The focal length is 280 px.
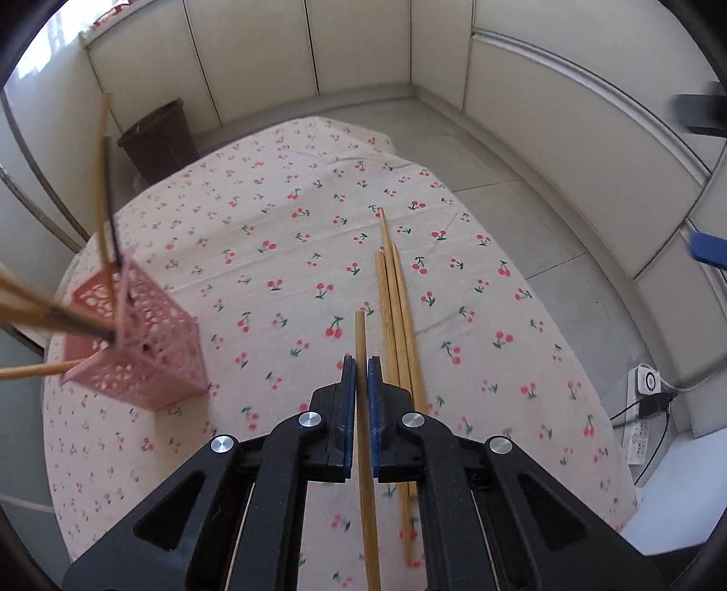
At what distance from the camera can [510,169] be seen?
0.721 meters

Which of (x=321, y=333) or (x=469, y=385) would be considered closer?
(x=469, y=385)

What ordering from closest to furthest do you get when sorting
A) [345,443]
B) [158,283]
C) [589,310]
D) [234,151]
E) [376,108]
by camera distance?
1. [345,443]
2. [158,283]
3. [234,151]
4. [589,310]
5. [376,108]

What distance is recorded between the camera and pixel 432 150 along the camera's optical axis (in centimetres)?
77.6

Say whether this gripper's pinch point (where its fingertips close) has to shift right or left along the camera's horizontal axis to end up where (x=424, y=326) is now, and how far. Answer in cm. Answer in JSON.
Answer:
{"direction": "right", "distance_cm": 4.5}

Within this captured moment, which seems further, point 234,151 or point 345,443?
point 234,151

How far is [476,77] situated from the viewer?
60.1 centimetres

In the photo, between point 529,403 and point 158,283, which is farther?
point 158,283

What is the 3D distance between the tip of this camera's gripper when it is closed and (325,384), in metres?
0.065

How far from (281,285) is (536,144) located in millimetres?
716

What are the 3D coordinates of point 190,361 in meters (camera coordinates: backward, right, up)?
(-0.176, -0.129, -0.048)

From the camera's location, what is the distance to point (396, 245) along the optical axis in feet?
0.788

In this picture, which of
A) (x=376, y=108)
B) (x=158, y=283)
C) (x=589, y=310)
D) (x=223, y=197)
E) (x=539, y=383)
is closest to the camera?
(x=539, y=383)

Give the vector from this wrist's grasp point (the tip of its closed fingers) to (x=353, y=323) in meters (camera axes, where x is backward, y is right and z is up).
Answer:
(-0.077, -0.007, 0.015)

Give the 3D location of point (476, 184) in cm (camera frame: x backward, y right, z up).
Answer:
(-68.0, 30.9, 30.9)

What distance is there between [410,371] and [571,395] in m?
0.131

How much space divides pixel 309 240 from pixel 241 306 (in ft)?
0.278

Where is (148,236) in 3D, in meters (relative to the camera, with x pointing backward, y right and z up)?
(-0.273, -0.273, 0.078)

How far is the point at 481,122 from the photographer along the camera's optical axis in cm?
70.5

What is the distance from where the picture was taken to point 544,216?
61.3 cm

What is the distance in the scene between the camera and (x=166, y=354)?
0.485 feet

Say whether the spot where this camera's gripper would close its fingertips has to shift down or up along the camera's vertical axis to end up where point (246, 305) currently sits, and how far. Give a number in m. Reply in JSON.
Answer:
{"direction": "up", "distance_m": 0.028}

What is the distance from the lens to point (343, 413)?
0.281 feet

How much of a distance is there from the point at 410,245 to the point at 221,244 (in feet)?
0.609

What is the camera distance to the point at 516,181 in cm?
68.9

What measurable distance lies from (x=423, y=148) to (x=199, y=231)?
0.748m

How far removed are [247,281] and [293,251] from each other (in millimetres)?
49
